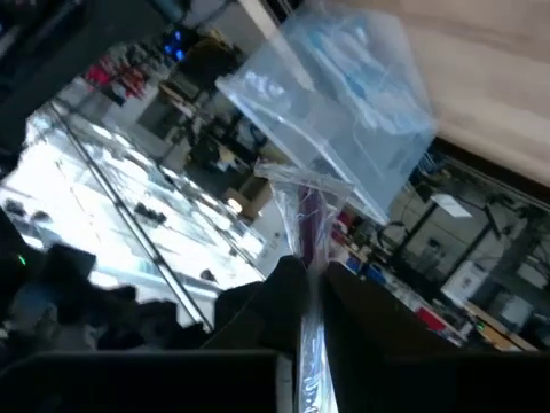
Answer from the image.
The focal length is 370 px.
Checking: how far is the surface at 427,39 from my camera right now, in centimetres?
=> 36cm.
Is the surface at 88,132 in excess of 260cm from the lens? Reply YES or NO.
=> YES.
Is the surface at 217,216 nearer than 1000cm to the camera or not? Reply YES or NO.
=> YES.
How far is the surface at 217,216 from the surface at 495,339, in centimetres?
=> 328cm.
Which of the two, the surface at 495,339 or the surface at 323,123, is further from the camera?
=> The surface at 495,339.
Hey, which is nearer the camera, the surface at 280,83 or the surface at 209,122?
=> The surface at 280,83.
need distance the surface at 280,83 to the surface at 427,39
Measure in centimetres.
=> 15cm.
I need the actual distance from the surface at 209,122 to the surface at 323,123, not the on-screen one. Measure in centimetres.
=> 438cm.
